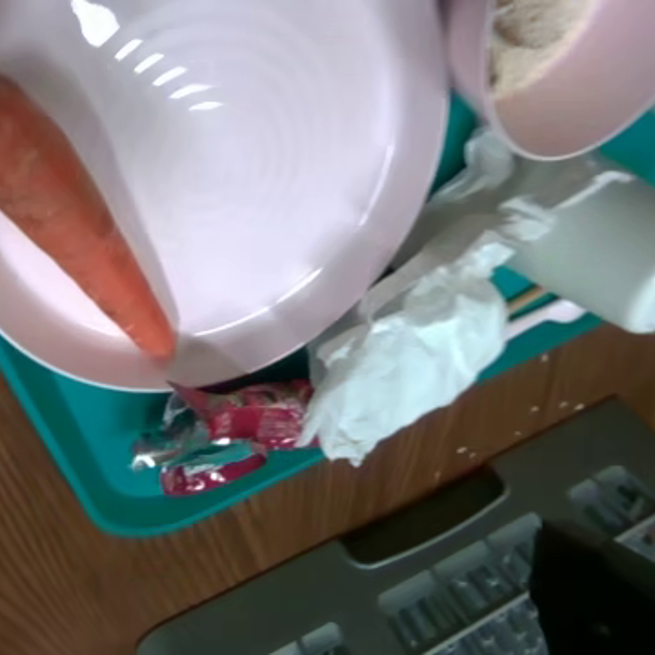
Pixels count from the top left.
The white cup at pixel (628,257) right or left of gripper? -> right
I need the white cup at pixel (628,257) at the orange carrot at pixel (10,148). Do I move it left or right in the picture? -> left
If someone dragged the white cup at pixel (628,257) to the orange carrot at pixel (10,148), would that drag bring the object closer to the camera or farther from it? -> closer
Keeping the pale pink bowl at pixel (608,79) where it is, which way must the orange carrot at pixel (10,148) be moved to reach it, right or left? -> right
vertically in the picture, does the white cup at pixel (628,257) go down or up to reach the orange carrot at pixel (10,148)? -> up
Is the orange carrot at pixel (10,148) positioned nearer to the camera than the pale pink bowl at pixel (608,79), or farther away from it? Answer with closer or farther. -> closer
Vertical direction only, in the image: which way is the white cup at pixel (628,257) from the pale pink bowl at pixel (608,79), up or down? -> down
